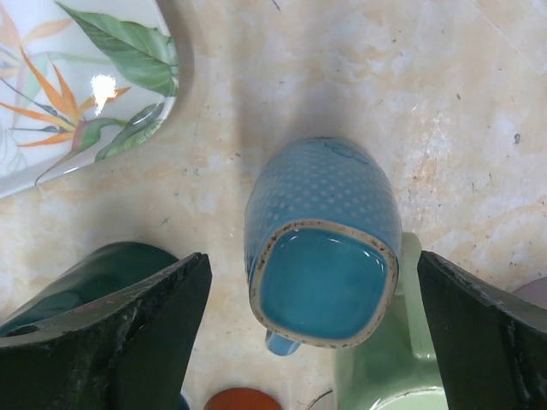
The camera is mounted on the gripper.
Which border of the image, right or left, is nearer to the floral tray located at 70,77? left
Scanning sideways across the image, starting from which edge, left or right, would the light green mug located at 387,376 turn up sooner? right
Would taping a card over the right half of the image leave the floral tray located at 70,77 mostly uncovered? yes
